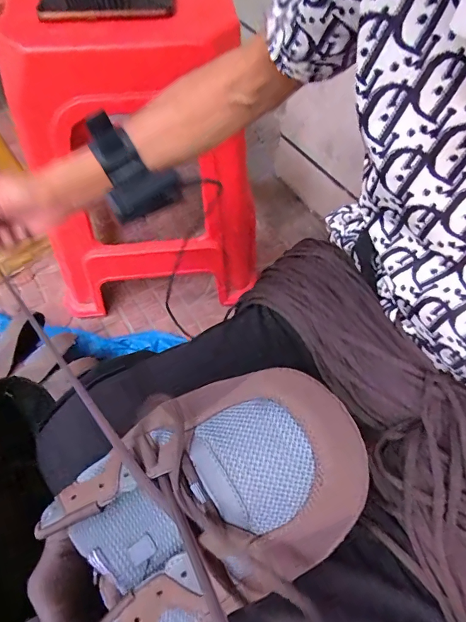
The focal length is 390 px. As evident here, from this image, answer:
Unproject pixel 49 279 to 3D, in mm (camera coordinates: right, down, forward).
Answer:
(-398, -69, 829)

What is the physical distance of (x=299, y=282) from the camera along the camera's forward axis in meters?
0.379

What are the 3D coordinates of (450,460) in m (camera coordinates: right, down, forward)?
(0.147, 0.101, 0.278)

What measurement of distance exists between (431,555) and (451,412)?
0.095 m

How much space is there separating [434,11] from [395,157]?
6.6cm

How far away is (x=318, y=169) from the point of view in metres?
0.846

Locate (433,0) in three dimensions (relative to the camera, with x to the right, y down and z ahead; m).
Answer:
(0.093, -0.144, 0.189)

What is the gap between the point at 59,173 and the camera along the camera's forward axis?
1.130ft

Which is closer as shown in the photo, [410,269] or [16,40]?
[410,269]

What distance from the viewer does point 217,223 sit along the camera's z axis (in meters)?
0.670

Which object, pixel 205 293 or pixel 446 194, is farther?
pixel 205 293

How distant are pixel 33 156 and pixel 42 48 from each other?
4.90 inches

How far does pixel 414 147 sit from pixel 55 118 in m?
0.438

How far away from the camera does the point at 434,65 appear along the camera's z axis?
0.662 ft

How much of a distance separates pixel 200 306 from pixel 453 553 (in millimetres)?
627

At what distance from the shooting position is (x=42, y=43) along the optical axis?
17.70 inches

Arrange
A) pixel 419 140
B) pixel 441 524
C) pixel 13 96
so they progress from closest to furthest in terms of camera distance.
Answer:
pixel 419 140 → pixel 441 524 → pixel 13 96

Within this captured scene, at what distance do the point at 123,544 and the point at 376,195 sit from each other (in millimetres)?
264

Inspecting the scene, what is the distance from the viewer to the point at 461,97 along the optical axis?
20.0cm

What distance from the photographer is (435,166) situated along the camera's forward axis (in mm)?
223

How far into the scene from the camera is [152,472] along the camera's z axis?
0.714ft

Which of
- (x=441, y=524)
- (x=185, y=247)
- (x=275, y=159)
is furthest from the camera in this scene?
(x=275, y=159)

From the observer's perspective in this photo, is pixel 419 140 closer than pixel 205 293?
Yes
